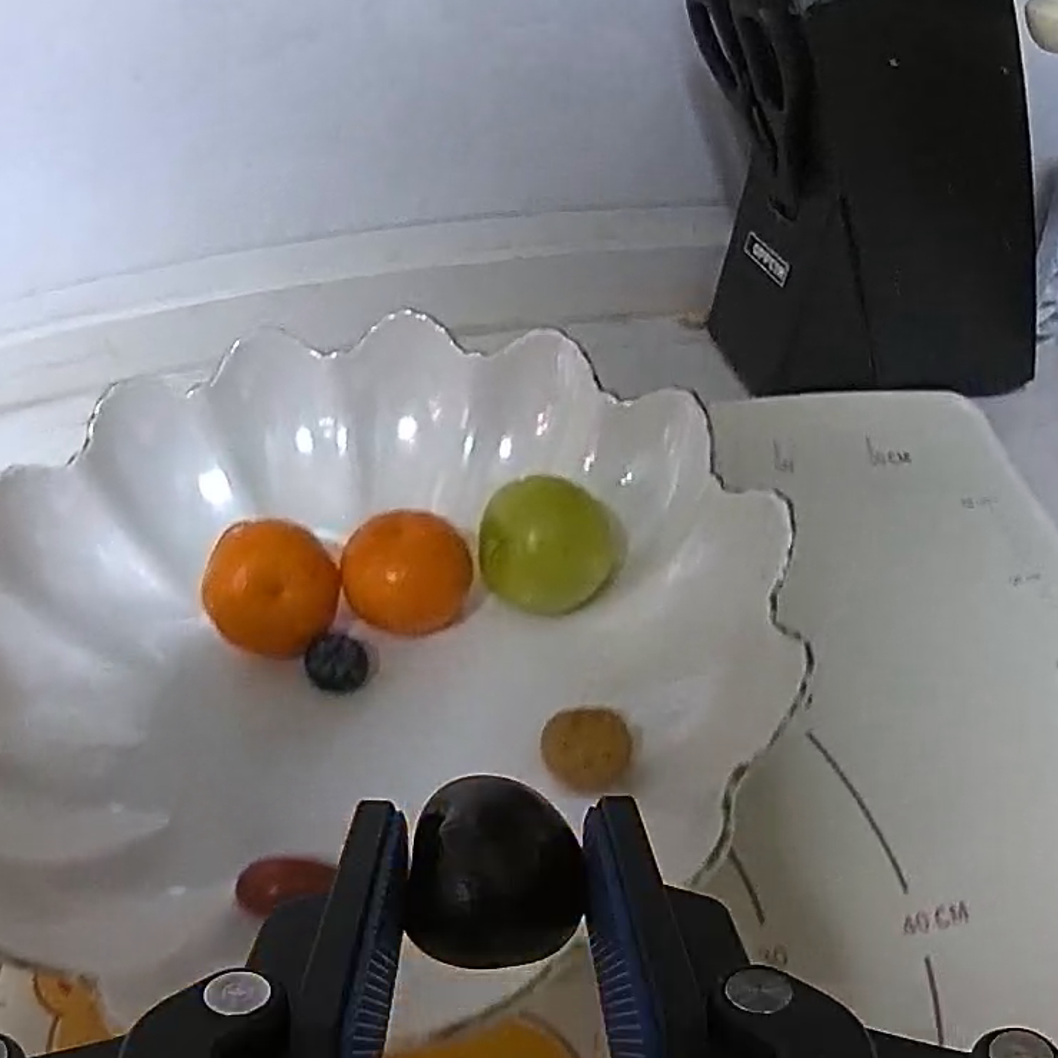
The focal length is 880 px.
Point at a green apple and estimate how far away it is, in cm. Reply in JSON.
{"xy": [547, 541], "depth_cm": 29.1}
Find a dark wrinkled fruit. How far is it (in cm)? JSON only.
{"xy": [491, 858], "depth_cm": 10.8}
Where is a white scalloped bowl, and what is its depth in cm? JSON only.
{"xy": [109, 760], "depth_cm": 27.9}
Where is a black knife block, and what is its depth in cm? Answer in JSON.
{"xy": [896, 277], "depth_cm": 35.4}
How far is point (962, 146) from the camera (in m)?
0.305
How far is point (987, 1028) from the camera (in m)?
0.210
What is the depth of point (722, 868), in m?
0.257
